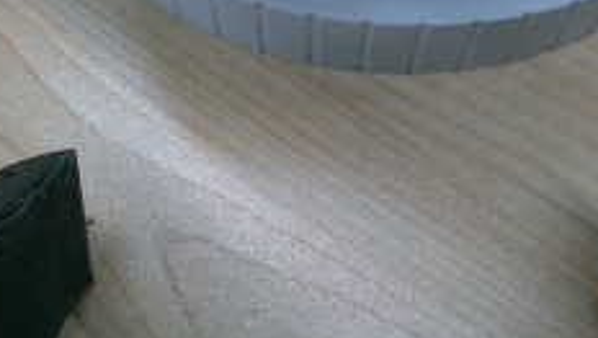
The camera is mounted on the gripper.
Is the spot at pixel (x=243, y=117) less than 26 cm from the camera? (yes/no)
yes
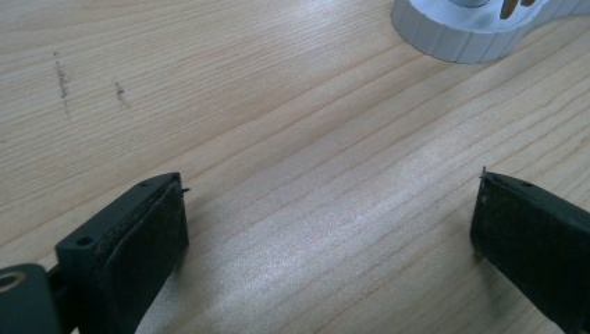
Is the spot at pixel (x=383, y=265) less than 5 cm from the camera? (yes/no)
no
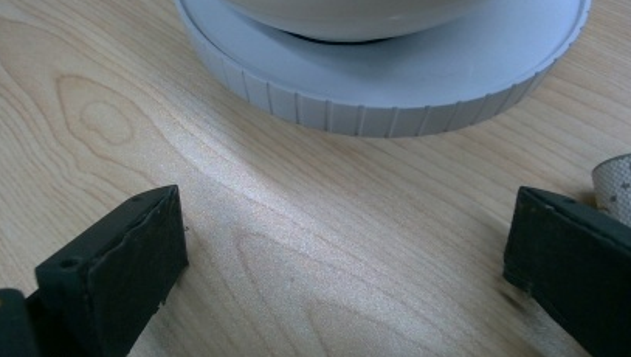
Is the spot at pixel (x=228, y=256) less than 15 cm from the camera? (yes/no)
yes
